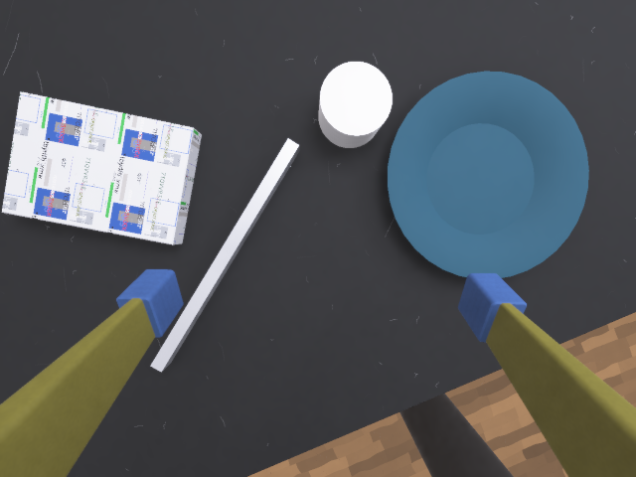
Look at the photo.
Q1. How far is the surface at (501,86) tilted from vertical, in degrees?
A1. 78

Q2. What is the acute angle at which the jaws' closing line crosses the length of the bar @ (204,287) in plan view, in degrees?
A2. 59

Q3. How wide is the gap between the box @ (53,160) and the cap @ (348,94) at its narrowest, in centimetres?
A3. 9

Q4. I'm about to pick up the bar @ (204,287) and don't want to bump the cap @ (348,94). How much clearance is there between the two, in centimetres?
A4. 2

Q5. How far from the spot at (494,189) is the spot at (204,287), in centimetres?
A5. 23

